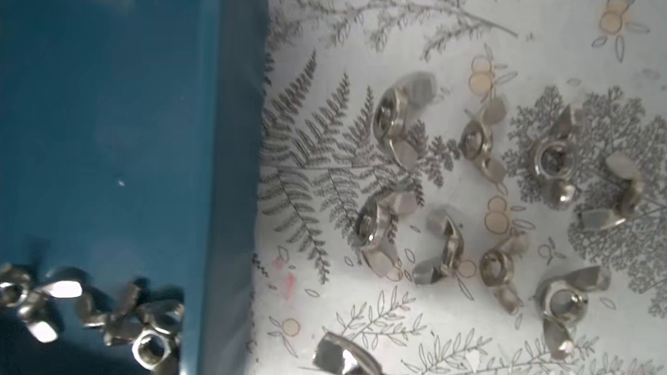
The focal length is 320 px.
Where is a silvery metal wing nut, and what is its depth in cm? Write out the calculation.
Location: (407, 97)
Edges: (390, 157), (412, 74)
Size in the image = √((412 - 390)² + (157 - 74)²) = 86 px
Physical size ≈ 3.9 cm
Distance from the camera = focal length × physical size / size in the image = 320 × 3.9 / 86 = 14.5 cm
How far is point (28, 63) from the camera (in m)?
0.157
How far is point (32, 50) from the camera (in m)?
0.156
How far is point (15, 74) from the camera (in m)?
0.157
